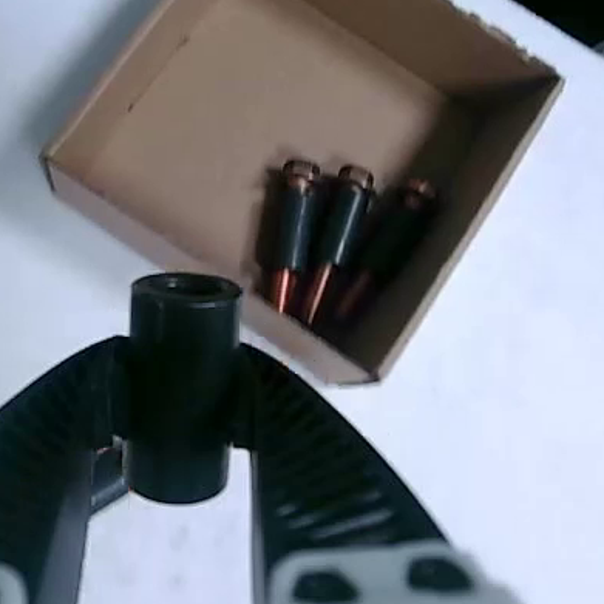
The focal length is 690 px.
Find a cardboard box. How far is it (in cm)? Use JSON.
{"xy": [223, 79], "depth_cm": 32.5}
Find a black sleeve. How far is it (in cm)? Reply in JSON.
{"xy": [184, 309], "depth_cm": 11.7}
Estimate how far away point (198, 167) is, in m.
0.314
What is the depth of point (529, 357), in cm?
31.6
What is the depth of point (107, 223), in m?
0.295
